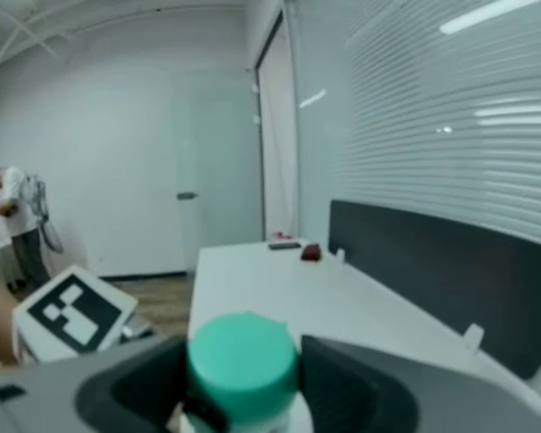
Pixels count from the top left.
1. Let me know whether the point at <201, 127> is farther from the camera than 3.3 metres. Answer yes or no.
no
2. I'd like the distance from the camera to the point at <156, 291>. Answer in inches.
Around 74.6 inches.
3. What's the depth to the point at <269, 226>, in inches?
Around 106.7 inches.
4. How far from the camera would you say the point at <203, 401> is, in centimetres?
It's about 6.1 centimetres away.
